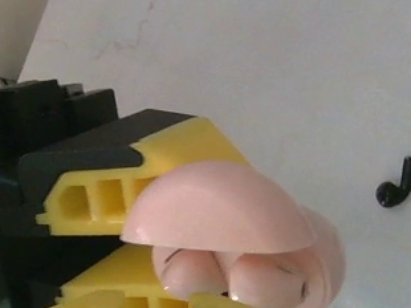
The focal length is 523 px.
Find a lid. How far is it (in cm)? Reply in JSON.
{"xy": [219, 207], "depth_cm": 13.6}
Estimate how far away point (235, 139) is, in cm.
40.3
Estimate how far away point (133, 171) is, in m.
0.152
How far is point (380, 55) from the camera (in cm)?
32.5
